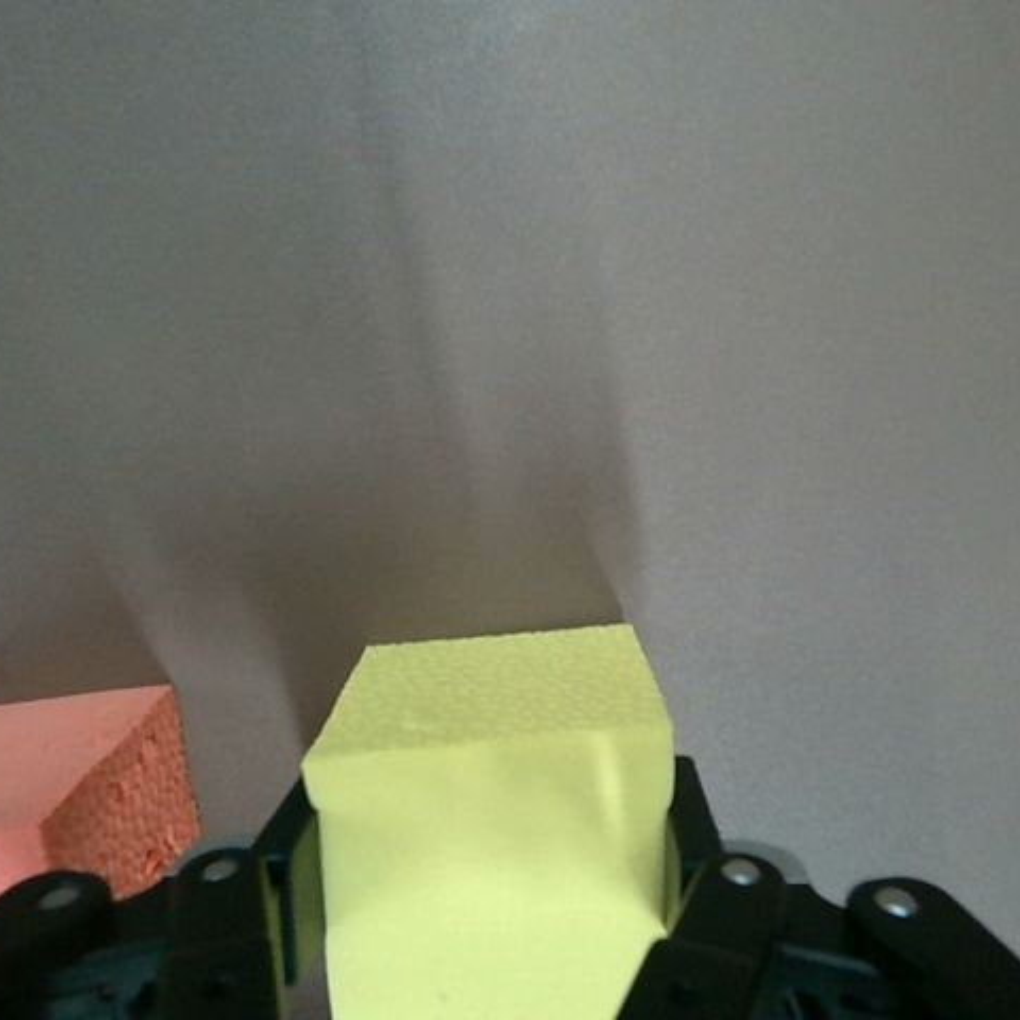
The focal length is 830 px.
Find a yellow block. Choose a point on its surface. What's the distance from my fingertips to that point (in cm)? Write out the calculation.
Where the fingertips would meet: at (503, 830), depth ≈ 16.4 cm
Yellow block: at (489, 774), depth ≈ 13.6 cm
Forward = object depth − fingertip depth = 13.6 − 16.4 = -2.8 cm
Right of the fingertips ≈ 0.0 cm
Down from the fingertips ≈ -2.0 cm
Total distance = √(forward² + right² + down²) = √((-2.8)² + 0.0² + (-2.0)²) = 3.4 cm
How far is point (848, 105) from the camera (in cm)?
17.7
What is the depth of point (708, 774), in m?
0.201
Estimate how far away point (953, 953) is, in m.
0.096
